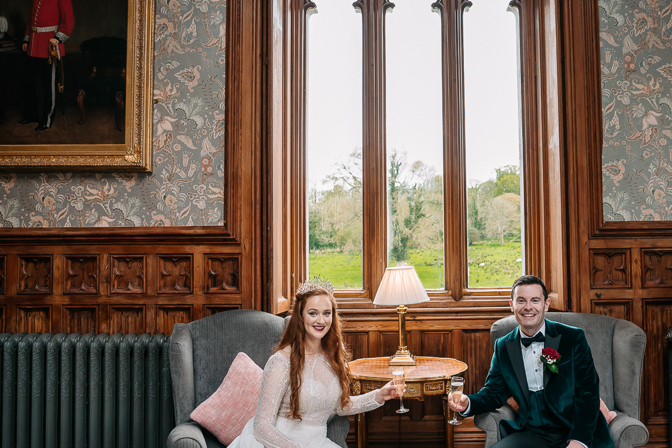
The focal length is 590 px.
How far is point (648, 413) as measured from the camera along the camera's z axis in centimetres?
348

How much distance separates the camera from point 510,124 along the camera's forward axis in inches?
165

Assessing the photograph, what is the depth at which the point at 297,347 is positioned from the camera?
278 centimetres

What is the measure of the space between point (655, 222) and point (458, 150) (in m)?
1.43

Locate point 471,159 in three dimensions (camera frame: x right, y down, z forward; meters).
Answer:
(0.99, -0.47, 4.23)

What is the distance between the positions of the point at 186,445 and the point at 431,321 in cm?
179

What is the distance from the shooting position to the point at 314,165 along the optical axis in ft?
14.4

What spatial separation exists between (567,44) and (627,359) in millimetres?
2012

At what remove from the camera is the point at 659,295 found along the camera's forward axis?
138 inches

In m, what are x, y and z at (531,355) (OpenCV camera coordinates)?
(0.99, 0.67, 2.91)

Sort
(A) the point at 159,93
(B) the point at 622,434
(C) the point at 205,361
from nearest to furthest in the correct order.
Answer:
(B) the point at 622,434, (C) the point at 205,361, (A) the point at 159,93

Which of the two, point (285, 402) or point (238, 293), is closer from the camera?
point (285, 402)

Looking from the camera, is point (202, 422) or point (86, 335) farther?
point (86, 335)

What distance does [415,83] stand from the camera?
4290mm

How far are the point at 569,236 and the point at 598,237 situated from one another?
0.58 ft

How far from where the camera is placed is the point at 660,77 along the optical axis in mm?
3558

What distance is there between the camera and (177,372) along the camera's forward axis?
10.6 ft

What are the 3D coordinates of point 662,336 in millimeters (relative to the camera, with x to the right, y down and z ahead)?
(2062, 713, 3516)

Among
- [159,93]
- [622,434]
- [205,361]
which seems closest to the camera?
[622,434]

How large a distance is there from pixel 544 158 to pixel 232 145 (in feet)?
6.95

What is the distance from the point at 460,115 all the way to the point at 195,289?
2157 mm

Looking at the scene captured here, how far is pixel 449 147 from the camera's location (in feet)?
13.8

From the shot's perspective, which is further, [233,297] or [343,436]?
[233,297]
